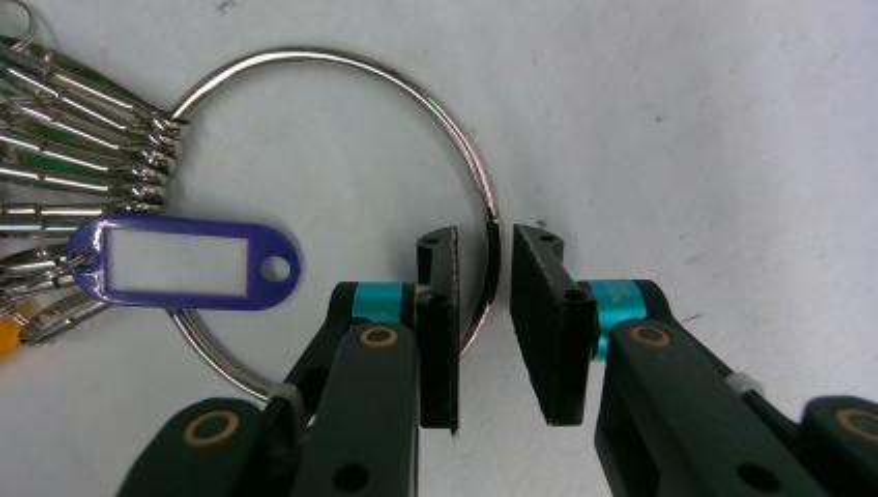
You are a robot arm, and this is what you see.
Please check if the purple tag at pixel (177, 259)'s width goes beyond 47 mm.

no

